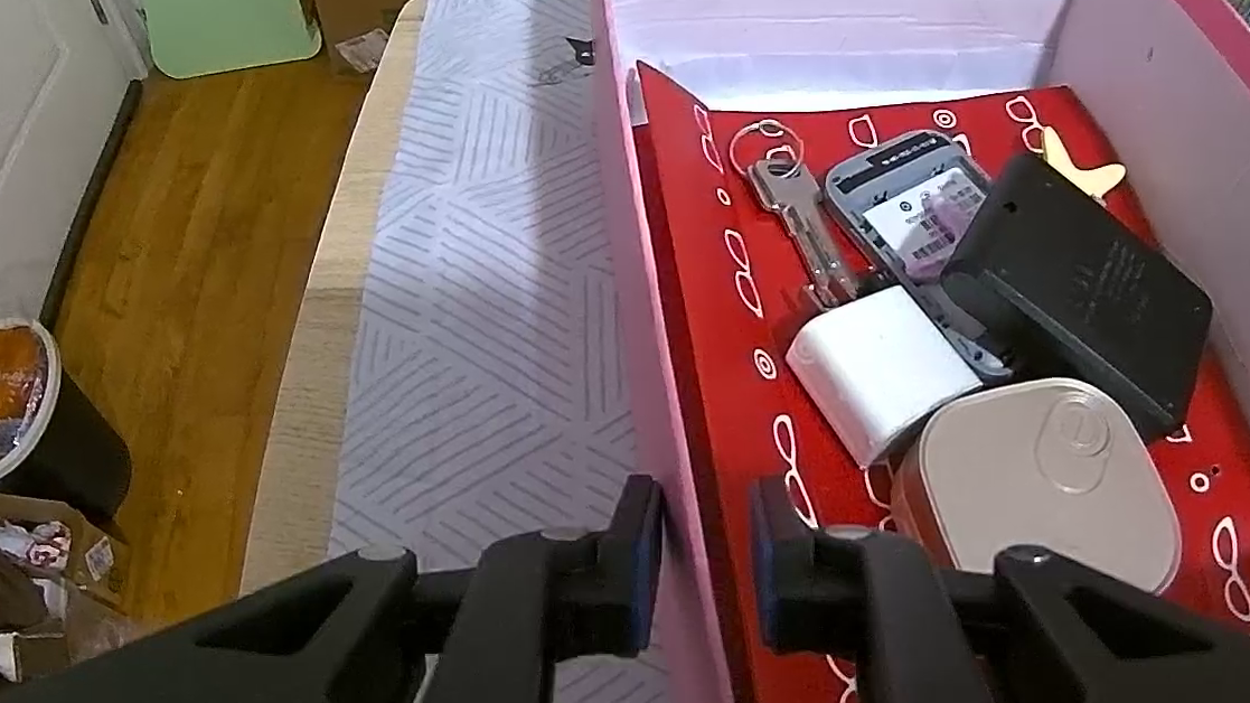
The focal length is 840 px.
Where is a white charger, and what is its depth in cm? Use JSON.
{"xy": [881, 372], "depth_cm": 24.1}
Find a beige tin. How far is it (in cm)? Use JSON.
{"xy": [1042, 484], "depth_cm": 21.8}
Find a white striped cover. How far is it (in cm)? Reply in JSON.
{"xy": [485, 280], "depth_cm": 28.6}
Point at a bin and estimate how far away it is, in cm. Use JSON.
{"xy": [15, 416], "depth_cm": 74.0}
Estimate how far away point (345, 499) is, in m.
0.24
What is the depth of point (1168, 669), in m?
0.06
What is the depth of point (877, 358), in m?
0.24
